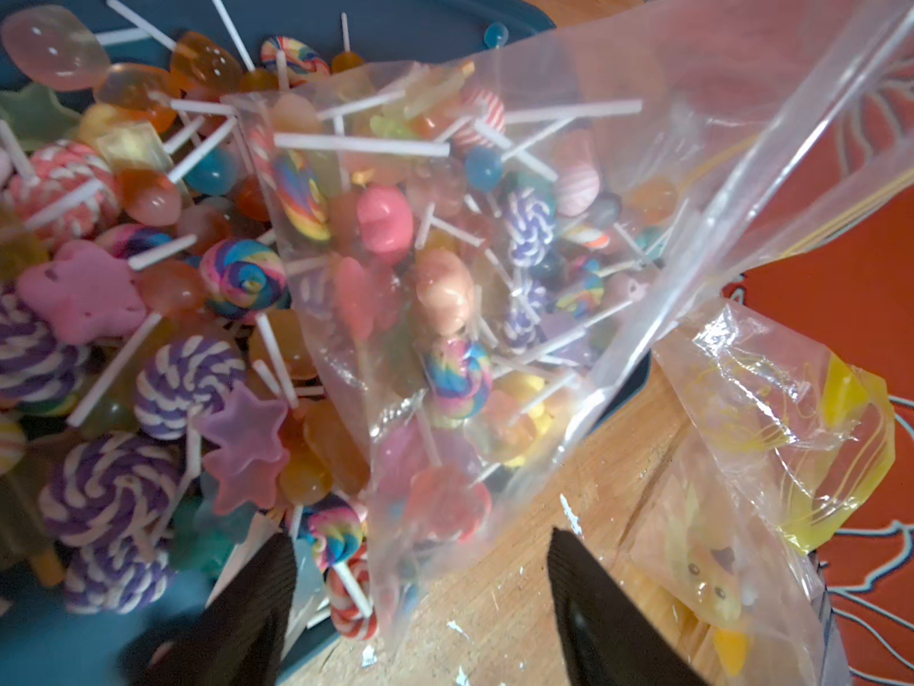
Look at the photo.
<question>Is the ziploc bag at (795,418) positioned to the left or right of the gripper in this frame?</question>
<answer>Confirmed: right.</answer>
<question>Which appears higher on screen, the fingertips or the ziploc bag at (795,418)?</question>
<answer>The ziploc bag at (795,418) is higher in the photo.</answer>
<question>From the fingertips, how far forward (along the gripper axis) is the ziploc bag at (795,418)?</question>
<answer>Roughly 6.4 in.</answer>
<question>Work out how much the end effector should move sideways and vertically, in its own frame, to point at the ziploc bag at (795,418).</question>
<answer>Shift 11.0 in right and 3.7 in down.</answer>
